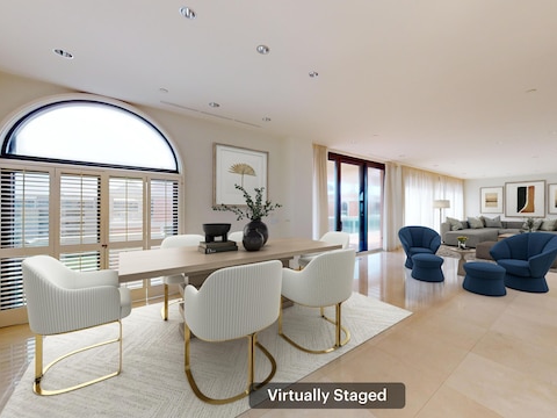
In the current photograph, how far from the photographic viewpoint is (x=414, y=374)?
1.63 m

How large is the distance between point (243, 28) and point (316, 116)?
1.86 metres

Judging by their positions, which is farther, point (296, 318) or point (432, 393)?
point (296, 318)

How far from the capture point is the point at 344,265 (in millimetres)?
1932

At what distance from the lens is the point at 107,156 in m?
3.38

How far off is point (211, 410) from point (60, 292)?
1.19m

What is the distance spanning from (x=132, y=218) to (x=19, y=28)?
1.99 m

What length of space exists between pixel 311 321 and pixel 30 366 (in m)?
2.29

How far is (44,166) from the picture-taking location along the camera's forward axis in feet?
9.81

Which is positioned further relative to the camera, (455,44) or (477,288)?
(477,288)

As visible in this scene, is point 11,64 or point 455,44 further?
point 11,64

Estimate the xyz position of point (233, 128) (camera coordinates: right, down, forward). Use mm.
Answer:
(-682, -1342, 4179)

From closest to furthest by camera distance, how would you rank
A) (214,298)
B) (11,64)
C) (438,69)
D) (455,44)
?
(214,298), (455,44), (438,69), (11,64)

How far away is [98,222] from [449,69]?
4227 mm

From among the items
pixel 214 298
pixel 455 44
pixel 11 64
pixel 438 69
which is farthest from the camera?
pixel 11 64

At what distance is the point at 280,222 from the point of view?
15.3ft

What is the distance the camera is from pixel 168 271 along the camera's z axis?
1703 millimetres

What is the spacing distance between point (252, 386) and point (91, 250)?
264 cm

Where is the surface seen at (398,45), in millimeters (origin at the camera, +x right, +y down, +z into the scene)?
(1019, -1359, 1906)

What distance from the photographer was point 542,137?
3865mm

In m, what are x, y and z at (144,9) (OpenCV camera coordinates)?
(-0.89, -1.37, 1.81)

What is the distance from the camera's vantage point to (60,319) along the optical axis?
5.66 ft

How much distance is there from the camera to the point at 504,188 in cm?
841
